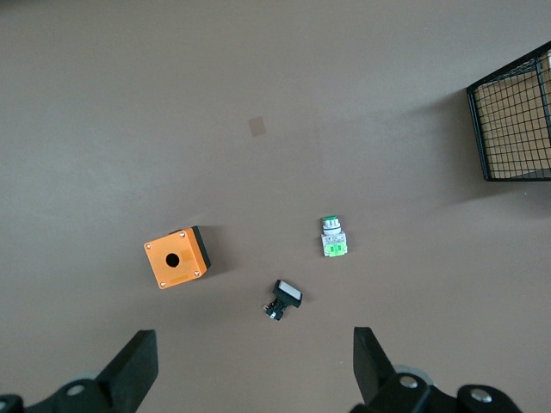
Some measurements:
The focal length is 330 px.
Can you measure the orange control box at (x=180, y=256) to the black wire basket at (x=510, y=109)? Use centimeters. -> 56.4cm
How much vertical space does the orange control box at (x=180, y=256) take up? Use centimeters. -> 6.7cm
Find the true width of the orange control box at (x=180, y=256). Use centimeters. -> 8.7cm
